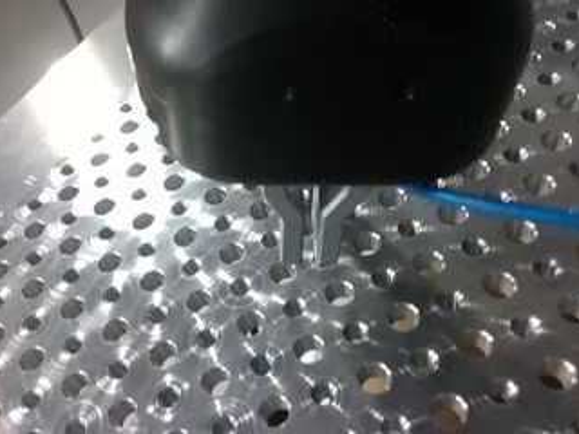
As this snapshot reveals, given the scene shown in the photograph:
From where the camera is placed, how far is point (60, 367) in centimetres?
17.0

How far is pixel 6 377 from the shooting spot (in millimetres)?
172

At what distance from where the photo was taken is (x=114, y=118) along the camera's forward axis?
244mm

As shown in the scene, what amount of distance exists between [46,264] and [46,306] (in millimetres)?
18

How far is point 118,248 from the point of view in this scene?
0.20 m

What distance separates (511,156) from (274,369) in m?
0.11

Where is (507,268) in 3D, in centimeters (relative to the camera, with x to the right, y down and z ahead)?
(6.3, 1.5, 16.2)

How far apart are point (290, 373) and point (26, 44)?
1863 mm

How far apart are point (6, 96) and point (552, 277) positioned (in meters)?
1.68

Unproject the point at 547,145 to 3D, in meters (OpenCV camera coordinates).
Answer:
(0.085, -0.024, 0.187)

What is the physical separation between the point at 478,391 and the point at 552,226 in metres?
0.06

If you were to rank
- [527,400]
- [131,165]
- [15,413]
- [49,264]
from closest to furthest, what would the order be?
[527,400], [15,413], [49,264], [131,165]

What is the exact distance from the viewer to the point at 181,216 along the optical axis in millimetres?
200

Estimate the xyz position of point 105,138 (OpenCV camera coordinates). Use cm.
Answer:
(-8.0, -3.4, 23.7)

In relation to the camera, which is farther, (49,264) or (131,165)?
(131,165)

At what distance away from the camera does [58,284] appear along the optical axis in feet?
0.63

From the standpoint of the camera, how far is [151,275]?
0.19 m

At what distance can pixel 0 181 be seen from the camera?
0.23m

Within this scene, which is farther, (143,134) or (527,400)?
(143,134)

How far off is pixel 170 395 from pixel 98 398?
0.02m

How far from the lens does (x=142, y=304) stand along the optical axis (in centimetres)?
17.9

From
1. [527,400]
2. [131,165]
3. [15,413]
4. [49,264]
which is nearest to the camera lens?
[527,400]
